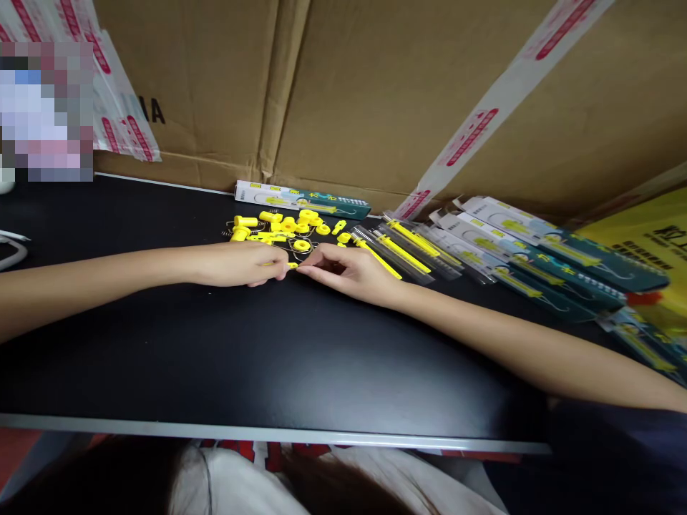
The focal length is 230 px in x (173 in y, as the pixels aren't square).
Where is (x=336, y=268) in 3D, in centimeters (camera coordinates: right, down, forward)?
(-1.1, 1.8, 30.3)

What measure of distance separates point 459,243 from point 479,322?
20.1cm

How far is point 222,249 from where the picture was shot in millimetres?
179

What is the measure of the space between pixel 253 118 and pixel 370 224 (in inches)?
10.70

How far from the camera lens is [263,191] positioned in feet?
1.15

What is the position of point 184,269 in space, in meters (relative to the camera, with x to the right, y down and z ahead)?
(-0.119, 0.011, 0.151)

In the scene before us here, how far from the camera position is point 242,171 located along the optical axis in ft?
1.11

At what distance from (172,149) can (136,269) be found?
28.2 centimetres

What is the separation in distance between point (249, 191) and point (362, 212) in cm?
19.3

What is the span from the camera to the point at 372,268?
26.0 cm

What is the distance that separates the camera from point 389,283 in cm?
26.9

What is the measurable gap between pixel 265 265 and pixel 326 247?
0.07 meters

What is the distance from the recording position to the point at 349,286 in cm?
26.2

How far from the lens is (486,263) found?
430 mm

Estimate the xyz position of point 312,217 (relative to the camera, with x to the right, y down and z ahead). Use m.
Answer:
(-0.049, -0.081, 0.361)

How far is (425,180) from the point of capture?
421 mm

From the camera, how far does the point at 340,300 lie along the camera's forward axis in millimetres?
273
